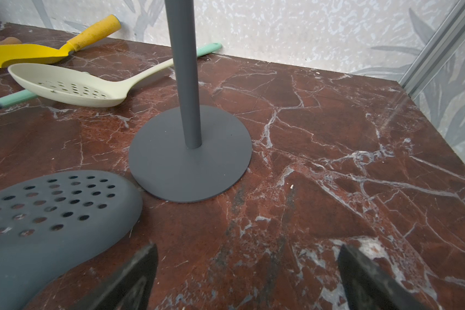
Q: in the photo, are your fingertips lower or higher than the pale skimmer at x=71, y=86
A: In the photo, the fingertips appear lower than the pale skimmer at x=71, y=86.
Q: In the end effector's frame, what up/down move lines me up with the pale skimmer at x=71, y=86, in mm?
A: Move 46 mm up.
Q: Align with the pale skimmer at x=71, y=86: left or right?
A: Going by the photo, left.
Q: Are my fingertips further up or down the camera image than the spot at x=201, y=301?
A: The fingertips are further up in the camera image.
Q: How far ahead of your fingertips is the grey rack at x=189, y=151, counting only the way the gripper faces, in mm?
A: The grey rack at x=189, y=151 is 125 mm ahead.
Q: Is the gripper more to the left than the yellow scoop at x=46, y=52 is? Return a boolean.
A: False
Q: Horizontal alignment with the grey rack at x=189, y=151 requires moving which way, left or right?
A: Should be left.
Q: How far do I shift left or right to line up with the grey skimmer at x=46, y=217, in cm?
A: I'd say 12.5 cm left.
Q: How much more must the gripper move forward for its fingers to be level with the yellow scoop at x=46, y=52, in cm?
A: The yellow scoop at x=46, y=52 is 27.7 cm ahead.
